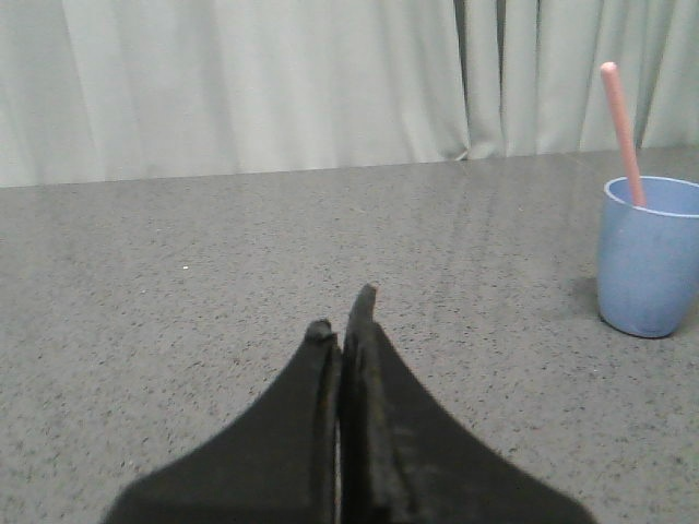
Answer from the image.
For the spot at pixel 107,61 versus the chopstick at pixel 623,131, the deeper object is the spot at pixel 107,61.
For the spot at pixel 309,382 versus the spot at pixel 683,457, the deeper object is the spot at pixel 683,457.
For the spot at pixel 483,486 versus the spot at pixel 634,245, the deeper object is the spot at pixel 634,245.
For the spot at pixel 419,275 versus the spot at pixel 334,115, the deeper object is the spot at pixel 334,115.
